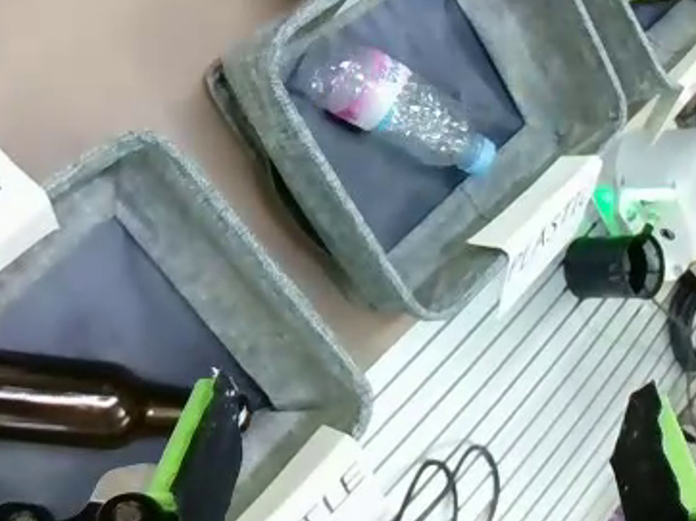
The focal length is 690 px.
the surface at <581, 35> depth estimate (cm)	55.9
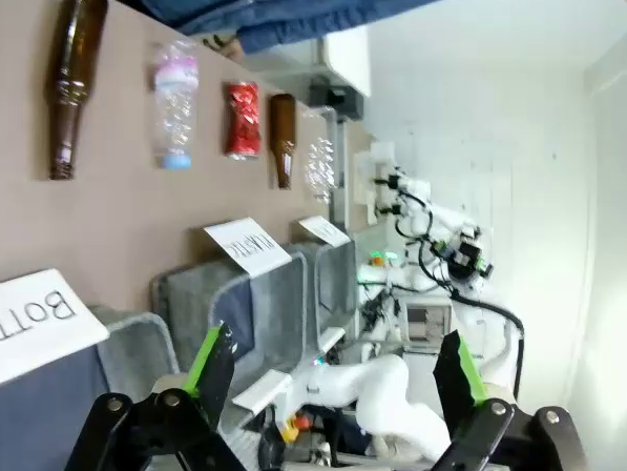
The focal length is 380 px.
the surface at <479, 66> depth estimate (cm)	279.5
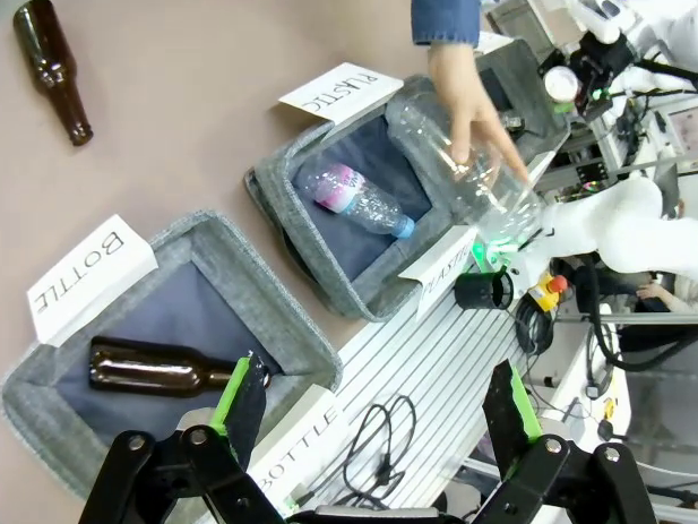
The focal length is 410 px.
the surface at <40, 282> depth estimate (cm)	32.7
